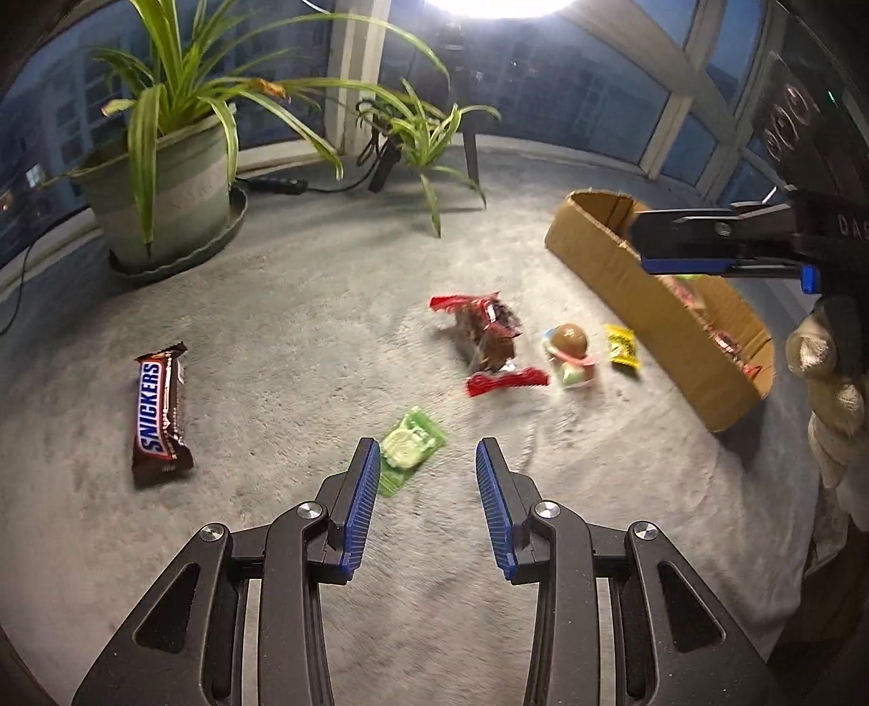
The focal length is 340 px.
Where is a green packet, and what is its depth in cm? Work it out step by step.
Location: (414, 437)
Endpoints: (385, 436), (417, 468)
Apparent size = sqrt((417 - 385)^2 + (468 - 436)^2) = 45 px
Actual size: about 2.2 cm
Distance from the camera = focal length * actual size / apparent size = 340 * 2.2 / 45 = 16.6 cm
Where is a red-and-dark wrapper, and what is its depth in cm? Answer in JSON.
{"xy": [161, 452], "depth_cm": 12.1}
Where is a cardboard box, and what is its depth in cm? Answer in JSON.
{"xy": [586, 234], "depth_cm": 24.6}
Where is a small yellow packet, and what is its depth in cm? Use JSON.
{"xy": [623, 341], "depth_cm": 23.0}
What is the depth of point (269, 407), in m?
0.160
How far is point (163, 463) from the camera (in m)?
0.122
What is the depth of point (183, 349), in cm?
15.6
